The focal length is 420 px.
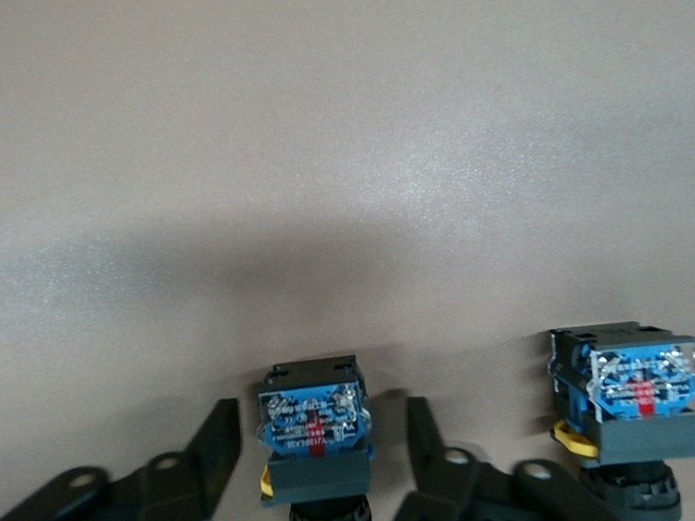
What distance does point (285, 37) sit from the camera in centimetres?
14.9

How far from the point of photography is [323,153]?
6.02 inches

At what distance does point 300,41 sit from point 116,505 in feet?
0.498

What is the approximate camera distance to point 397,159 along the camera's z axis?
153 mm

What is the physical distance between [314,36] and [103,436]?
171 mm

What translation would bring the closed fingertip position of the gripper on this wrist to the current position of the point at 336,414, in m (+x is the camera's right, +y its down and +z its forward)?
(0.006, -0.010, -0.027)

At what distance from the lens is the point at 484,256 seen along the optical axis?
0.156m

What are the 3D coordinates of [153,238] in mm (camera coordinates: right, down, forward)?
(-73, -9, 155)

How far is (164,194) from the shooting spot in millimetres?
154

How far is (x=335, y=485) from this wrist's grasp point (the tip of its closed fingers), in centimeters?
3.1

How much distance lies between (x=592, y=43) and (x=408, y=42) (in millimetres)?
66

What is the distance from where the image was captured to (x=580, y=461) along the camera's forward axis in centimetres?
13.9

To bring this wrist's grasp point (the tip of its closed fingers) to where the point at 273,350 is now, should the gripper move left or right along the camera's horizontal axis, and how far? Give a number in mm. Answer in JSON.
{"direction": "left", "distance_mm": 18}

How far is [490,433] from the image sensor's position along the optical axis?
162mm

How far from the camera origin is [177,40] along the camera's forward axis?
5.87 inches

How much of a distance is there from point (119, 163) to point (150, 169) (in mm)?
11

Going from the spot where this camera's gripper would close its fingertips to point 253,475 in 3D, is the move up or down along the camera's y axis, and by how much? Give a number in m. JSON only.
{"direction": "down", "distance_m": 0.024}

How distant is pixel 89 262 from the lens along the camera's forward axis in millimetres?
156

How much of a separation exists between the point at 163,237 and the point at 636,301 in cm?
18.0

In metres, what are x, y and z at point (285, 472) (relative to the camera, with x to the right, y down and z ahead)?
(-0.021, 0.068, 0.136)

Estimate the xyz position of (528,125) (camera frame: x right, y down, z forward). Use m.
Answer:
(0.065, -0.050, 0.152)

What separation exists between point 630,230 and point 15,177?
22.8 centimetres
